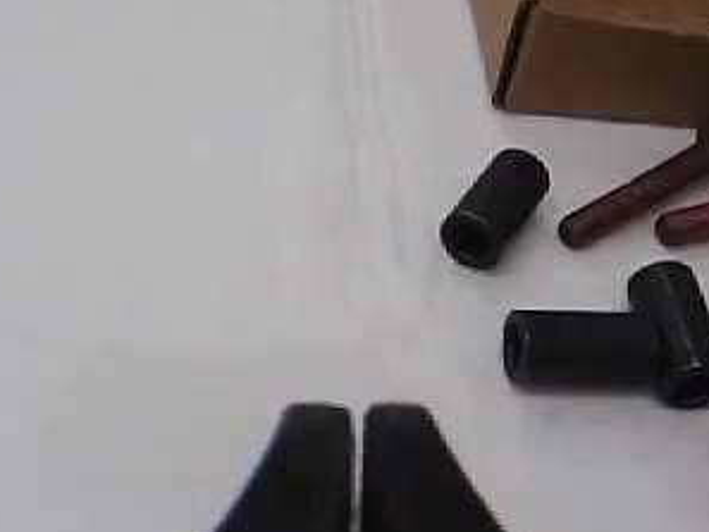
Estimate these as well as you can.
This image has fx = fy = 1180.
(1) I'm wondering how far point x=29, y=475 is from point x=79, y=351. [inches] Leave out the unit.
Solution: 1.3
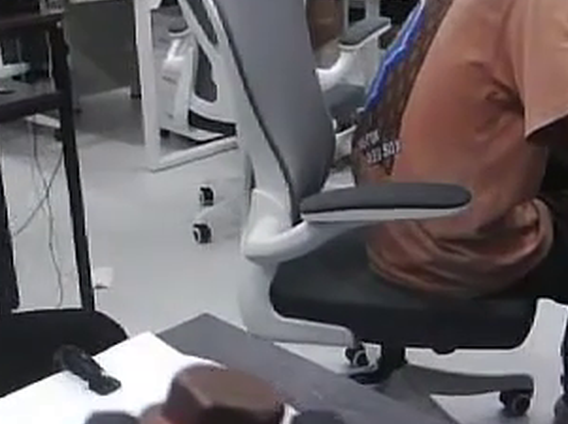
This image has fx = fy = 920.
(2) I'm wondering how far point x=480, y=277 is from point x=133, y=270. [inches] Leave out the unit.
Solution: 55.0
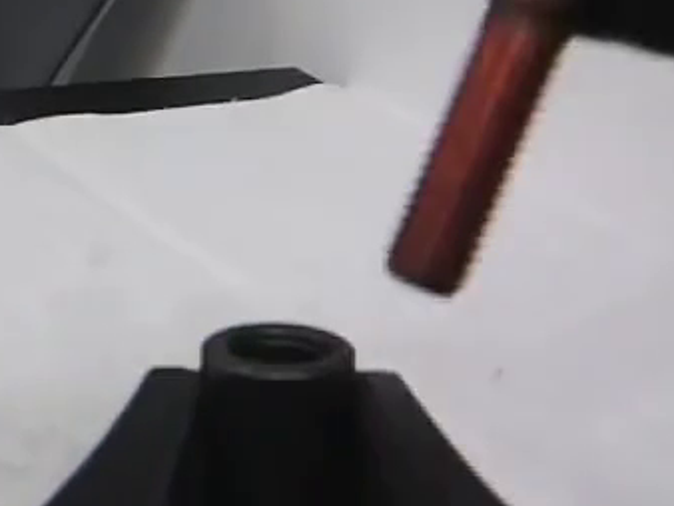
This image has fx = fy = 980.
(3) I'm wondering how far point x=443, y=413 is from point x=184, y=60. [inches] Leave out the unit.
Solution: 25.7
